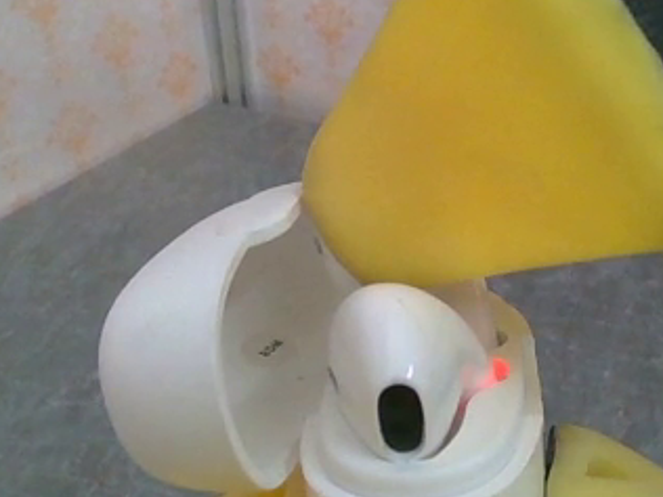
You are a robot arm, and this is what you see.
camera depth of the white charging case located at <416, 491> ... 6 cm
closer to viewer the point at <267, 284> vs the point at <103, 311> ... the point at <267, 284>
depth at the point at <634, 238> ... 6 cm
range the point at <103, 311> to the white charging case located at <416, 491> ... 57 cm
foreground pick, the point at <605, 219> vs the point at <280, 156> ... the point at <605, 219>
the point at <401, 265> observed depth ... 8 cm
